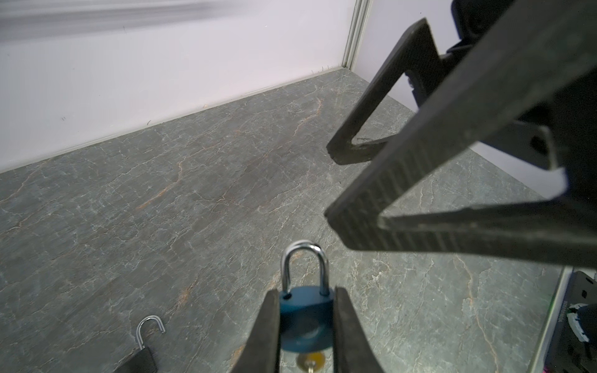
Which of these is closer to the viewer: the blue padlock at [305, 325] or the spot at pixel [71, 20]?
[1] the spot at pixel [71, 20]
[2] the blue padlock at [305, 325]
2
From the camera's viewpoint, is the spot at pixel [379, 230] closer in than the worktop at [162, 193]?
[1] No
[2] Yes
2
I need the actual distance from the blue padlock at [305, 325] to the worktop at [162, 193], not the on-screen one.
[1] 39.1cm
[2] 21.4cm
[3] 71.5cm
1
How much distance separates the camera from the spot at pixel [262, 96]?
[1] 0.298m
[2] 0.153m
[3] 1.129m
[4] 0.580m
4
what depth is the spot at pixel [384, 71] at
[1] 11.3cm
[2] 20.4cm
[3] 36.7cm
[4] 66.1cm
1
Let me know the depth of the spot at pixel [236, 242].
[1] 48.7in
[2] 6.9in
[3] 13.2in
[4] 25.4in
3
